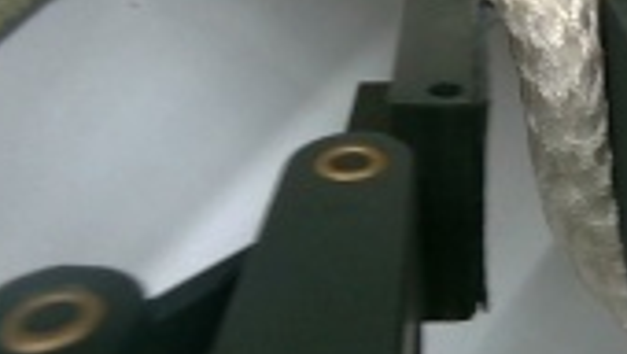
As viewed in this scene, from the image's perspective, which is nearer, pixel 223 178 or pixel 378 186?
pixel 378 186

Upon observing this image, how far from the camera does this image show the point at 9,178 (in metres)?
0.153

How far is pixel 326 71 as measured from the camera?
154 millimetres

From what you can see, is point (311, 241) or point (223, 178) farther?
point (223, 178)

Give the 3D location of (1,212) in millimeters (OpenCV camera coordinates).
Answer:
(-51, 5, 151)

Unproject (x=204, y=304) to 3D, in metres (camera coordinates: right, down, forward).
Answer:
(-0.007, 0.009, 0.059)

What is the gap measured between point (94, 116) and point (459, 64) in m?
0.101

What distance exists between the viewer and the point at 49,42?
165 mm

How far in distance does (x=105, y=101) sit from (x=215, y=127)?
21 millimetres

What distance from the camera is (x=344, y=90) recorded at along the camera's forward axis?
152 mm

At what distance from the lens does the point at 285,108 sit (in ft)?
0.499

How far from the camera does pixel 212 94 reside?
15.5 centimetres

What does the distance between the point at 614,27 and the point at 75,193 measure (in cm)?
10.4

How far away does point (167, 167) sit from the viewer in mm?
150

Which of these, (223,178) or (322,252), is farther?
(223,178)

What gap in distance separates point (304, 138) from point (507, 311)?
4.8 centimetres

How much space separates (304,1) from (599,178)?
0.094m

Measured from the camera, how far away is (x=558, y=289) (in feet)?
0.429

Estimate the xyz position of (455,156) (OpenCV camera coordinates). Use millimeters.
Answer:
(12, -2, 66)

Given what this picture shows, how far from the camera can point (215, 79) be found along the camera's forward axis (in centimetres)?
15.7
